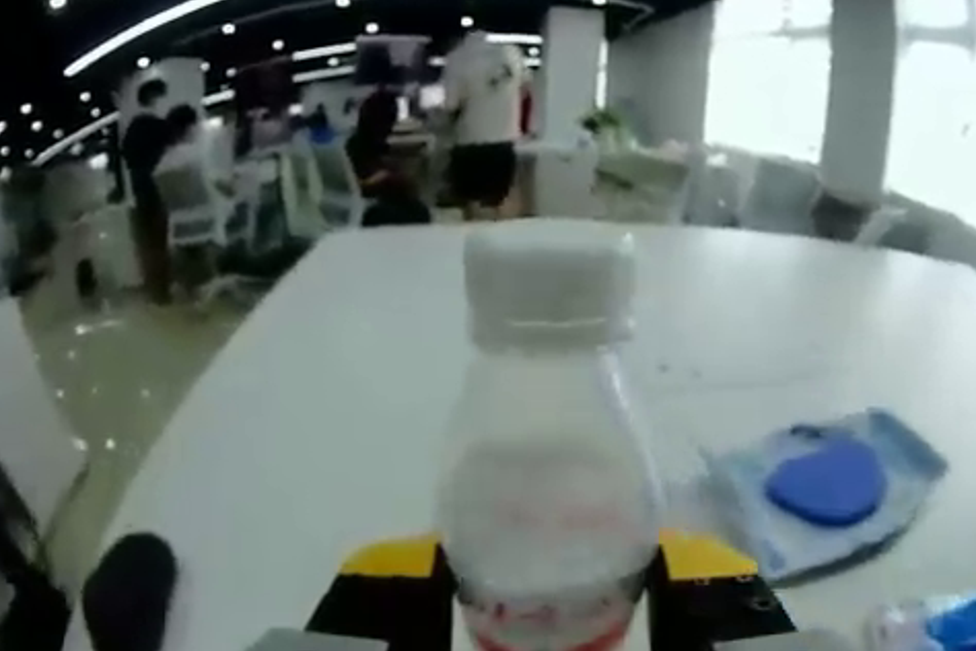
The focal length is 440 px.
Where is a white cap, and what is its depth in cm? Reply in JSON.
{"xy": [548, 281], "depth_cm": 6.7}
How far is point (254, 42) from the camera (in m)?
3.41
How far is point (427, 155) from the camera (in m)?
2.36
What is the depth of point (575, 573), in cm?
8.1
